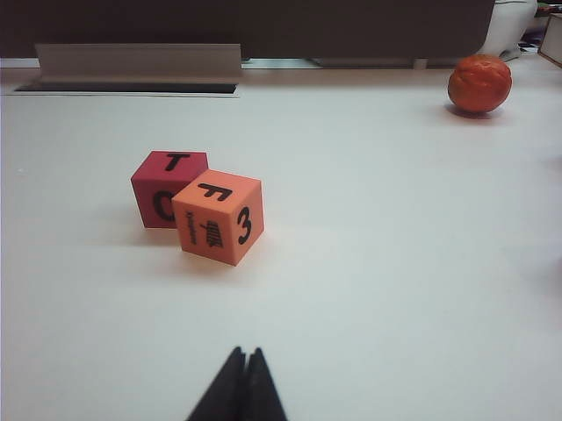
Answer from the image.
### How far into the scene is the spot at pixel (425, 91), counting from the camera?
1. 306mm 2. 627mm 3. 438mm
2

### What is the true 3D distance from the orange letter block @ (219, 217) to the red-pink block @ (162, 186)?
1. 69mm 2. 107mm 3. 29mm 4. 45mm
1

### need distance the spot at pixel (250, 280) to the orange round fruit @ (479, 83)
1. 402mm 2. 94mm 3. 194mm
1

### camera to the orange letter block @ (219, 217) distance pls
1. 588mm 2. 289mm
2

### So is the orange round fruit @ (479, 83) further from the camera than 1000mm, would you say?
1. No 2. Yes
1

